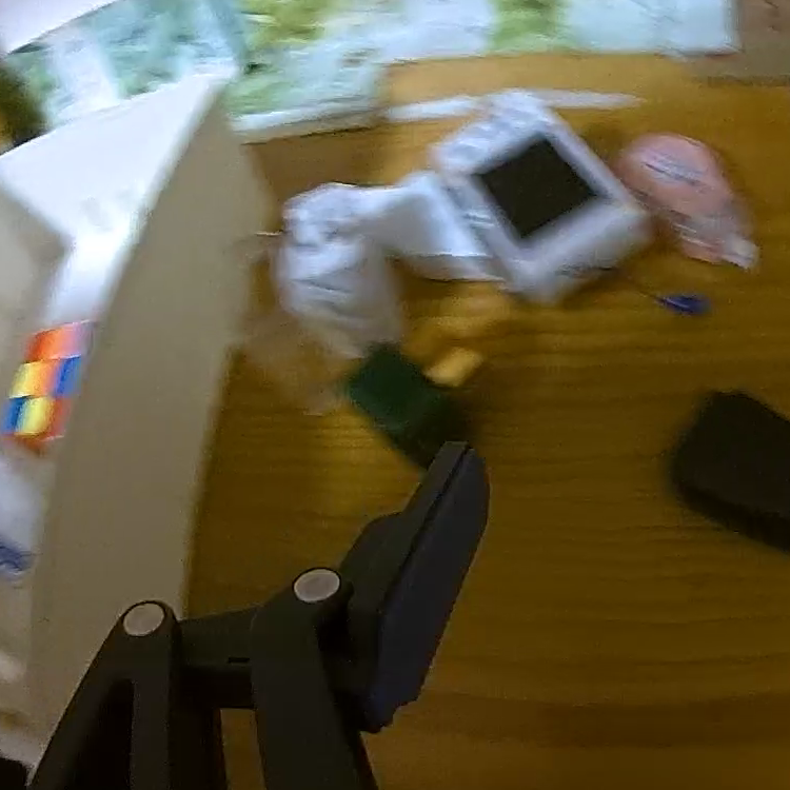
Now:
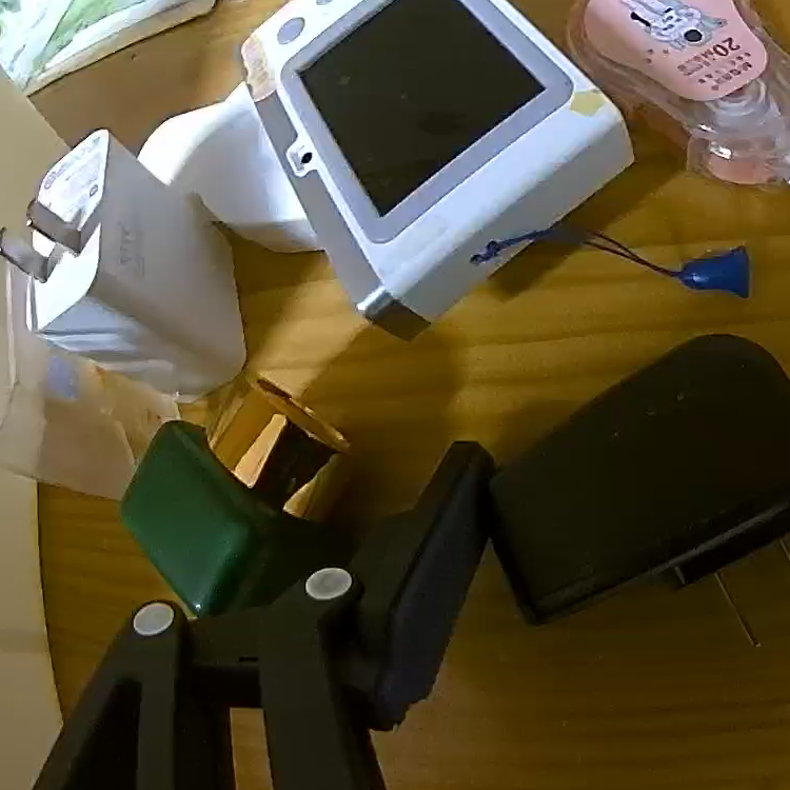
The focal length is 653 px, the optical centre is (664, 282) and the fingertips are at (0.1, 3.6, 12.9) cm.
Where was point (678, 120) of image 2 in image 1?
[672, 224]
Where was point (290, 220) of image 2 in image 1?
[452, 255]
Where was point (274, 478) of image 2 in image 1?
[450, 375]
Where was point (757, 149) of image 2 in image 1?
[716, 242]
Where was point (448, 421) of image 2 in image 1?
[535, 370]
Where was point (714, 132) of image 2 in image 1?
[693, 231]
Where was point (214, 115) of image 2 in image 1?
[398, 192]
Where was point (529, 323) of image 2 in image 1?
[582, 324]
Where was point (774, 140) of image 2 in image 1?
[726, 238]
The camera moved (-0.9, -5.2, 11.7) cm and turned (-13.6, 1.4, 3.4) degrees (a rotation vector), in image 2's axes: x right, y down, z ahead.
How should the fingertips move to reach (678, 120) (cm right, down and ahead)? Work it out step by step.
Match in image 1: (672, 224)
Lens distortion: small
Corrected for the turn = (672, 224) rotated by (13.6, -1.4, -3.4) degrees = (648, 61)
Shift in y = 61 - 120 = -59 px
Pixels from centre = 61 - 282 = -221 px
Depth = (focal length * move down - pixels from centre * move ahead) / shift = (653 * (-5.2) - (-221) * 11.7) / (-59) = (-3395.6 - (-2585.7)) / (-59) = -809.9 / (-59) = 13.7 cm
Right of the camera = (x - centre x) * depth / focal length = (678 - 664) * 13.7 / 653 = 0.3 cm
Down from the camera = (y - centre y) * depth / focal length = (120 - 282) * 13.7 / 653 = -3.4 cm
From the fingertips = (right, down, depth) - fingertips = (0.3, -3.4, 13.7) - (0.1, 3.6, 12.9) = (0.2, -7.0, 0.8) cm
Would closing now pinch that exact spot? no
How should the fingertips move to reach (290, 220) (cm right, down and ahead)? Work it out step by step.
Match in image 1: (452, 255)
Lens distortion: too large to triangulate
Depth by eye ≈ 13.6 cm
Right of the camera ≈ -8.9 cm
Down from the camera ≈ -1.5 cm
From the fingertips = (right, down, depth) - fingertips = (-8.9, -1.5, 13.6) - (0.1, 3.6, 12.9) = (-9.0, -5.1, 0.7) cm
Would closing now pinch that exact spot? no
